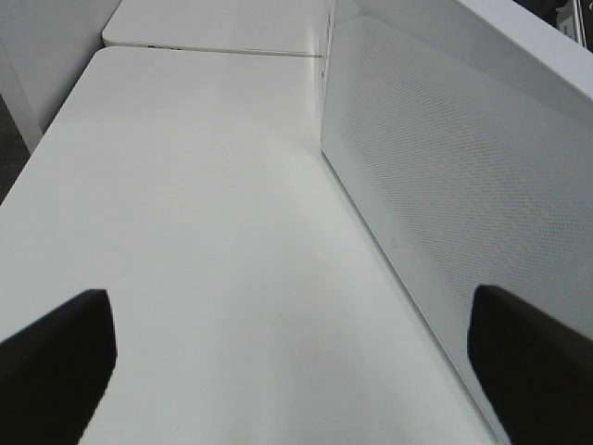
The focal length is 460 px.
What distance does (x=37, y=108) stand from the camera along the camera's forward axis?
0.569m

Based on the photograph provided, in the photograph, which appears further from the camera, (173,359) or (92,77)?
(92,77)

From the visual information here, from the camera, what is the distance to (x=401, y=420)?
13.53 inches

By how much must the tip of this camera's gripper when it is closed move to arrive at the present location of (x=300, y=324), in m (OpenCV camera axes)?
(0.005, 0.073, 0.275)

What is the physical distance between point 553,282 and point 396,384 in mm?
161

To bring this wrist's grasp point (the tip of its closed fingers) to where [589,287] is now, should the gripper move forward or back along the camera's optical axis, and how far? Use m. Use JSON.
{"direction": "forward", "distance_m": 0.107}

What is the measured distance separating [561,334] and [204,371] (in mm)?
321

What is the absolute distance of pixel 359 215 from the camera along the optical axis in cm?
48.0

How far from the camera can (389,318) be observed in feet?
1.311

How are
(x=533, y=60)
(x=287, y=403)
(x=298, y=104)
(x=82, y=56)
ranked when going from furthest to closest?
(x=82, y=56) → (x=298, y=104) → (x=287, y=403) → (x=533, y=60)

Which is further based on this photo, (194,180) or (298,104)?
(298,104)

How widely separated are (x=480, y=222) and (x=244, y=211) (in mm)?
253

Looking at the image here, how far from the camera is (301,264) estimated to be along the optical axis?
43.6 cm

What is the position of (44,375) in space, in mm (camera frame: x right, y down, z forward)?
(-48, 33, 89)

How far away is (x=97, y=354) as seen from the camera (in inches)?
4.34

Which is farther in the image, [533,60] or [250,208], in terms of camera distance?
[250,208]

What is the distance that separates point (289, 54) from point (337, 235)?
34.7 cm

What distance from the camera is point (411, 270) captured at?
1.342ft

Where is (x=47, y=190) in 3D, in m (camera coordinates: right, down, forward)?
(-0.267, -0.013, 0.499)

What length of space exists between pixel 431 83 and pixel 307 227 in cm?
20.4

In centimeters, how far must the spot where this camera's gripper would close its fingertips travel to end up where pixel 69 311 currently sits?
5.4

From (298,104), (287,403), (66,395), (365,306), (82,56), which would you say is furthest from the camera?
(82,56)

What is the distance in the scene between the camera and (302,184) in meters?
0.507

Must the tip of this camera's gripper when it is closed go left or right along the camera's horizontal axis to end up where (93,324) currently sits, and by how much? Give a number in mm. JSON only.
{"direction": "left", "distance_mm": 47}

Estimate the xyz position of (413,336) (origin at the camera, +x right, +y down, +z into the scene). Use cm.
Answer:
(10.1, 11.3, 38.8)

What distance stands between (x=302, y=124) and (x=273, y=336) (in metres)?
0.286

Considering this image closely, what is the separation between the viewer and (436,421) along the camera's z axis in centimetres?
34.4
